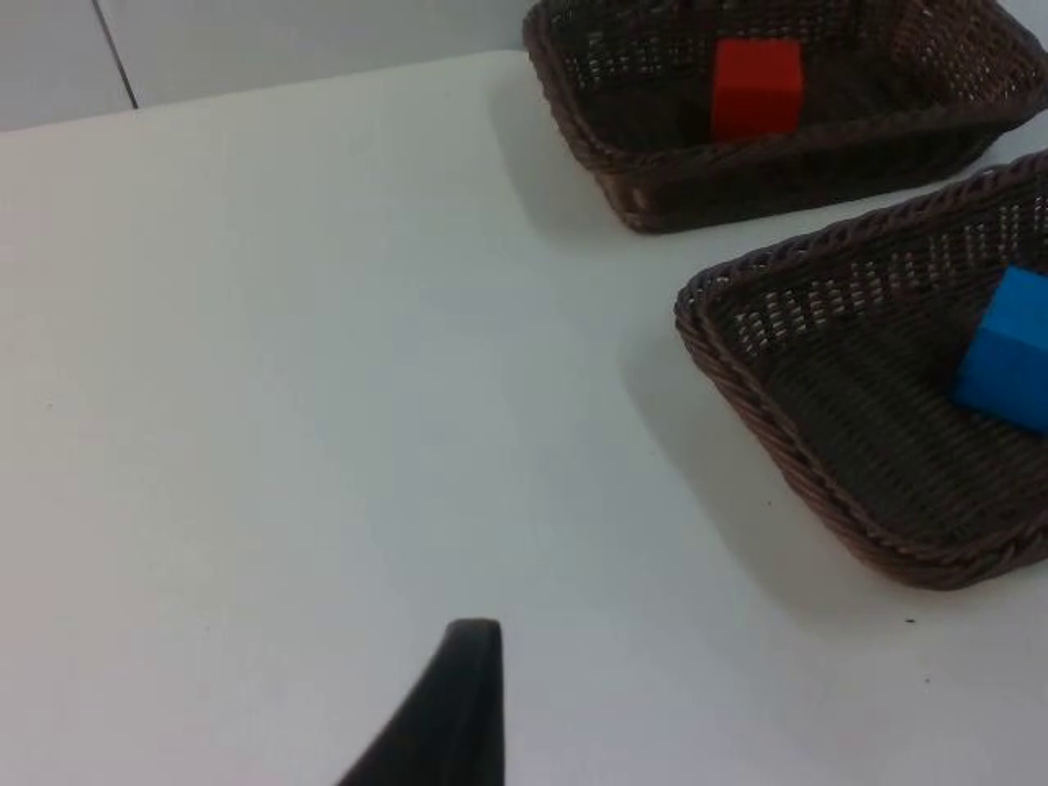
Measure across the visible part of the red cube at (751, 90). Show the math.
True size ≈ 5.0 cm
Edges: (714, 90), (803, 90)
Size in pixels = 803 − 714 = 89 px
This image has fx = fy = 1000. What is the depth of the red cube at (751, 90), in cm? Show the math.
Distance = focal length × true size ÷ size in pixels = 1000 × 5.0 ÷ 89 = 56.2 cm
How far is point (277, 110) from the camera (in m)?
0.71
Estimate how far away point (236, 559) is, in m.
0.47
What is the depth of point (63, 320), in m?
0.58
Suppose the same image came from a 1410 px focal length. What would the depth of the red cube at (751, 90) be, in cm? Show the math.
Distance = focal length × true size ÷ size in pixels = 1410 × 5.0 ÷ 89 = 79.2 cm
